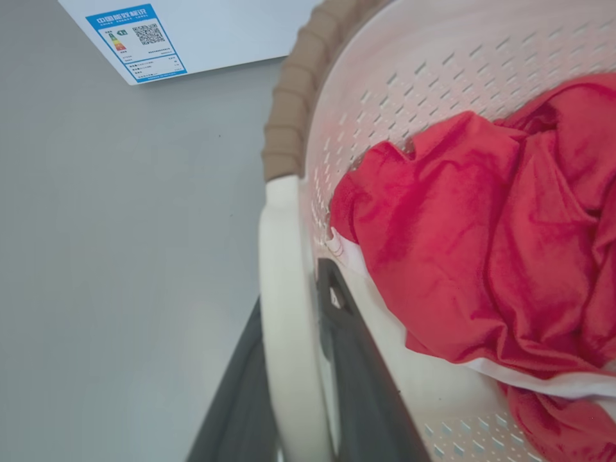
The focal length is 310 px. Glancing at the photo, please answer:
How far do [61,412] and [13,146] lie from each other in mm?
193

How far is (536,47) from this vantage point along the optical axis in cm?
13.4

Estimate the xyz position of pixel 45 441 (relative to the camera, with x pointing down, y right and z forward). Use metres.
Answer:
(0.149, -0.187, 0.209)

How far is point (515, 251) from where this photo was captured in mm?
160

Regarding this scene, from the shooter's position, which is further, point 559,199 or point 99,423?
point 99,423

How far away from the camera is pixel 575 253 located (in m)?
0.16

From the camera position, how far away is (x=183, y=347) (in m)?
0.22

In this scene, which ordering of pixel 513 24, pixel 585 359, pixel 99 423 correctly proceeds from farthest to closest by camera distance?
pixel 99 423
pixel 585 359
pixel 513 24

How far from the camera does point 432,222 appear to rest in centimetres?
16.5

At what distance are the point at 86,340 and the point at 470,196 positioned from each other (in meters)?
0.27

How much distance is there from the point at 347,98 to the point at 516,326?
0.14 metres

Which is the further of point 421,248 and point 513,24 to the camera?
point 421,248

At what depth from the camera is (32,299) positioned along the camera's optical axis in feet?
0.71

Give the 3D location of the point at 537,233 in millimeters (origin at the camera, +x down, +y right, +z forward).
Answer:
(1, 116, 158)

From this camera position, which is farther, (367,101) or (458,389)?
(458,389)

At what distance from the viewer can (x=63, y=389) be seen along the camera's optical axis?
8.38 inches

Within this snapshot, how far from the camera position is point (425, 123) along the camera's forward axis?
160 mm

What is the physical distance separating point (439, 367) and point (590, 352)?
0.07 meters

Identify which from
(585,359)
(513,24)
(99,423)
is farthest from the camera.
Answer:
(99,423)

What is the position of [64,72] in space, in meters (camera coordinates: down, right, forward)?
(-0.115, -0.177, 0.228)

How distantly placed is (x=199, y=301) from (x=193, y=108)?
0.14m

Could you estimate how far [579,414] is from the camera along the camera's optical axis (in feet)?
0.46

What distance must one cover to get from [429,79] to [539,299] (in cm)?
12.3
